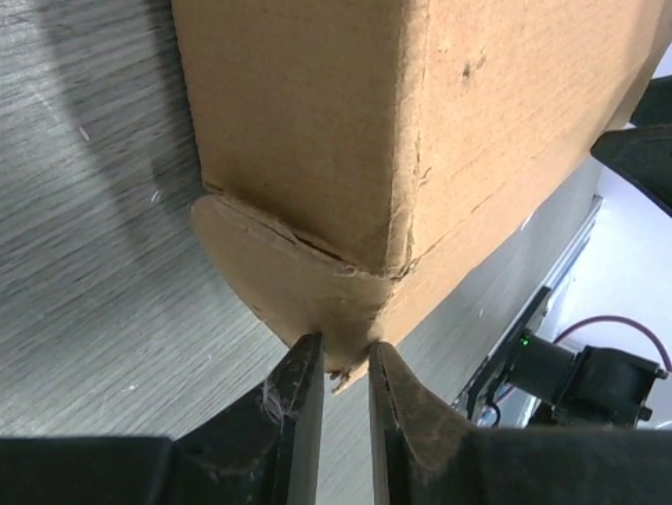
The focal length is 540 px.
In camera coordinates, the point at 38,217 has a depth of 11.4 cm.
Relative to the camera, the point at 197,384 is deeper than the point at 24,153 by 7.0 cm.
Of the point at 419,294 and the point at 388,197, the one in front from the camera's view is the point at 388,197.
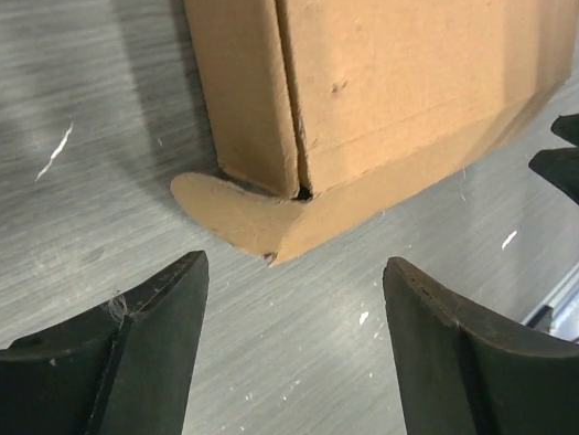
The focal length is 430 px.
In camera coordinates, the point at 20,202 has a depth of 16.4 cm.
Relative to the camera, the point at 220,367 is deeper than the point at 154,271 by 4.2 cm.
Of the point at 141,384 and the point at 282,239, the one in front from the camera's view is the point at 141,384.
